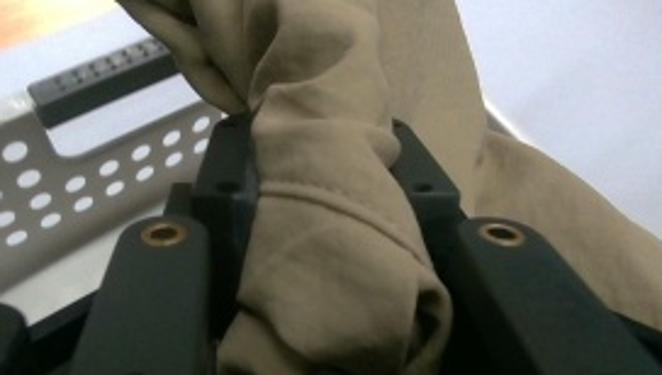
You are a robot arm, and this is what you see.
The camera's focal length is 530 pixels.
### Kindly provide the distance between point (312, 303) and point (475, 45). In centimeters, please. Roughly is fine. Reply in plain English.
31 centimeters or so.

### What is the true 3D distance from point (57, 286) to point (132, 239)? In centimeters, please. Roughly is fine. Reply in plain English.
Best guess: 17 centimeters.

### i need the depth for point (356, 76)
In centimeters, please. Roughly is fine. Reply in plain English.
Roughly 10 centimeters.

### Point (242, 86) to point (193, 164), how far? In centimeters, please. Roughly is fine. Reply in plain English.
Best guess: 13 centimeters.

### From the viewpoint of this shot, is point (57, 286) under 10 centimeters away? (yes/no)
no

